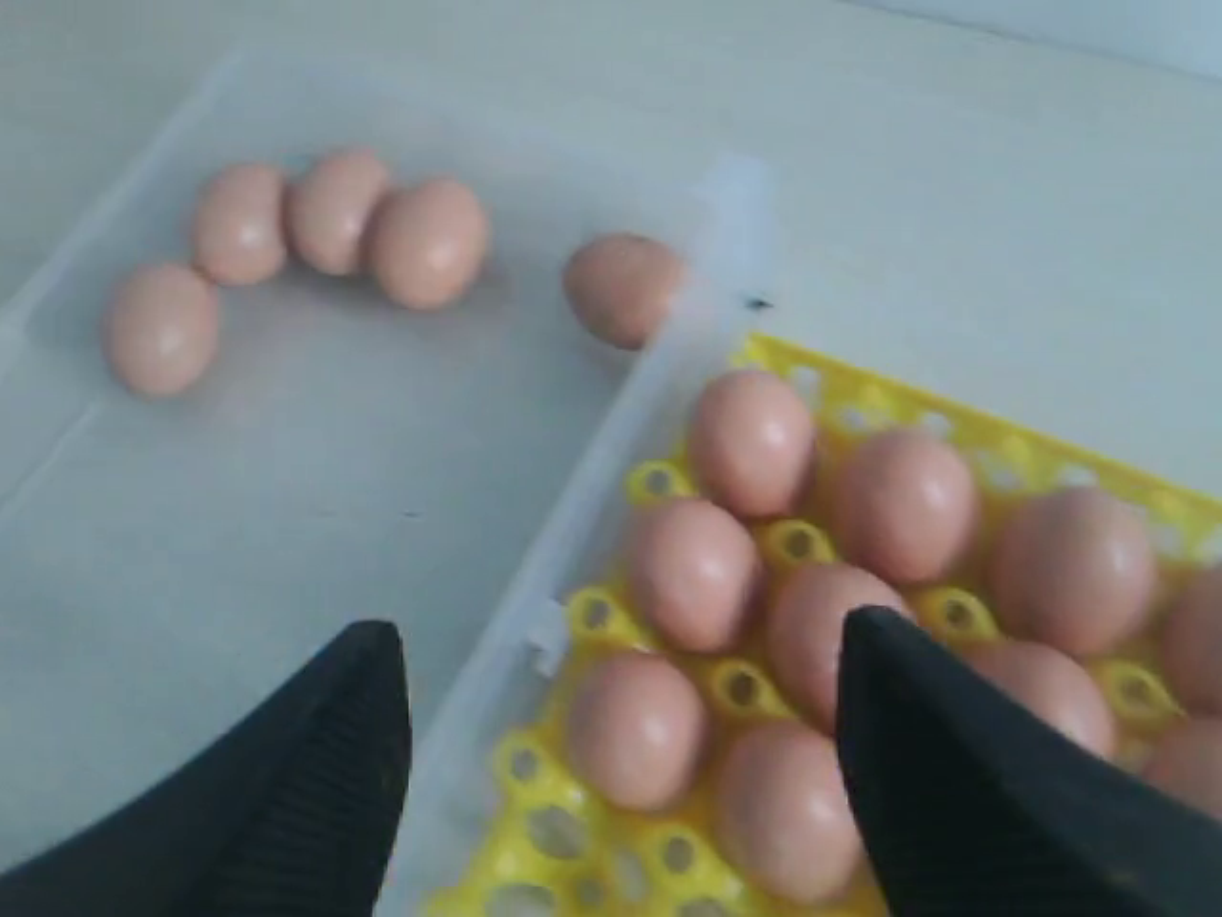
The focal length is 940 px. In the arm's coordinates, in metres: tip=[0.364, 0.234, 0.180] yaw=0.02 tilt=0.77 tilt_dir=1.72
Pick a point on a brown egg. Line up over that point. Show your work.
Brown egg: at (1075, 574)
Spot straight below the gripper: (669, 762)
Error right in the image ≈ 0.109 m
Error up in the image ≈ 0.048 m
Image right, in the arm's axes = (cos(yaw), sin(yaw)) = (cos(0.02), sin(0.02)) = (1.000, 0.020)
Image up, in the arm's axes = (-sin(yaw), cos(yaw)) = (-0.020, 1.000)
Move = error right × image right + error up × image up = 0.109 × (1.000, 0.020) + 0.048 × (-0.020, 1.000) = (0.108, 0.050) m
Target = tip + move = (0.364, 0.234) + (0.108, 0.050) = (0.472, 0.284) m
Length of the move = √(0.108² + 0.050²) = 0.119 m
Lined up before moving (within 0.02 m)? 0.119 ≥ 0.02, so no
